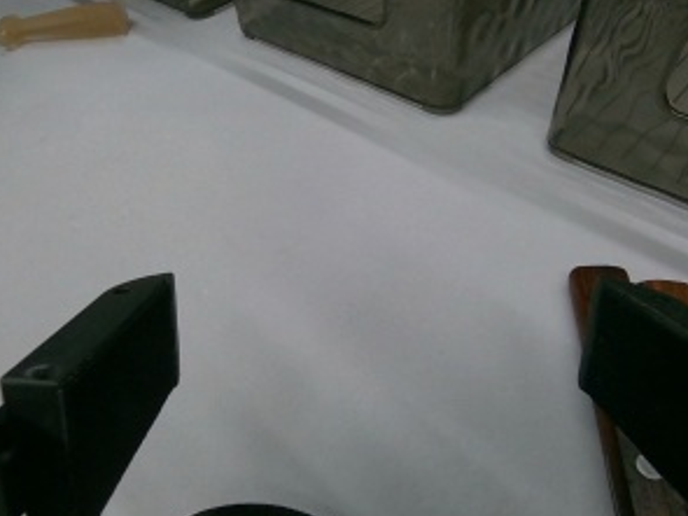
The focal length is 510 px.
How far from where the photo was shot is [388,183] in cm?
19.5

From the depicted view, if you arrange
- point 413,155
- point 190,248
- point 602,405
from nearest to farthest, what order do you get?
point 602,405, point 190,248, point 413,155

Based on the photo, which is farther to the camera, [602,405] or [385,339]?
[385,339]

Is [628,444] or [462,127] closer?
[628,444]

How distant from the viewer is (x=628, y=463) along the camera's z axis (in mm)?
116

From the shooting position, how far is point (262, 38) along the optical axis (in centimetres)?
28.4

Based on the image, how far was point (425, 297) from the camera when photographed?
15.7 cm

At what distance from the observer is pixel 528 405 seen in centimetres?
13.0

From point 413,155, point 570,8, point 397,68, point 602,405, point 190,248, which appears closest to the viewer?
point 602,405

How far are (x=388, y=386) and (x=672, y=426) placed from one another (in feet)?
0.24

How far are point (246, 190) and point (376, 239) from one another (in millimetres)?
59

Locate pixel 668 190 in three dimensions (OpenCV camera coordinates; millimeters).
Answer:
(113, -24, 180)

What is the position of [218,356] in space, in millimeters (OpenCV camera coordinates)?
(-37, 29, 149)

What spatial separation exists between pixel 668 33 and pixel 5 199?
25.0 centimetres

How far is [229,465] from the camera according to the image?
126mm

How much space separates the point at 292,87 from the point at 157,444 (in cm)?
17.9

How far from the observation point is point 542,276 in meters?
0.16

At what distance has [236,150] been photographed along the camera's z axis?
218 mm

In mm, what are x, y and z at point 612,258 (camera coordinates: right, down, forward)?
(85, 0, 163)

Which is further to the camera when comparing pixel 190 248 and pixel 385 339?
pixel 190 248

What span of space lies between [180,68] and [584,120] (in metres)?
0.20

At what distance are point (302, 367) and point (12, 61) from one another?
28.6 cm

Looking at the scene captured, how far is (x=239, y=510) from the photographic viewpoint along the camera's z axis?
0.376 feet
